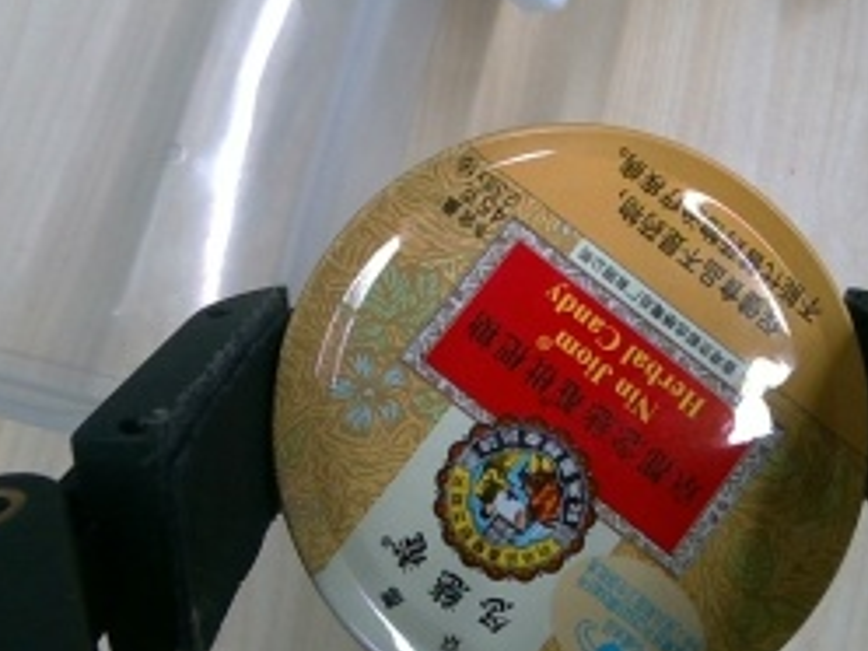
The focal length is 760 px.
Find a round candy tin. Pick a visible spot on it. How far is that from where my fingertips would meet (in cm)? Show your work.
Where the fingertips would meet: at (562, 337), depth ≈ 11.4 cm
Round candy tin: at (572, 393), depth ≈ 8.3 cm
Forward = object depth - fingertip depth = 8.3 - 11.4 = -3.1 cm
Right of the fingertips ≈ -0.1 cm
Down from the fingertips ≈ 0.4 cm
Straight-line distance = √(forward² + right² + down²) = √((-3.1)² + (-0.1)² + 0.4²) = 3.1 cm
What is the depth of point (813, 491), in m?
0.09
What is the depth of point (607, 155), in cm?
8.6
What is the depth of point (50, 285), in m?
0.23
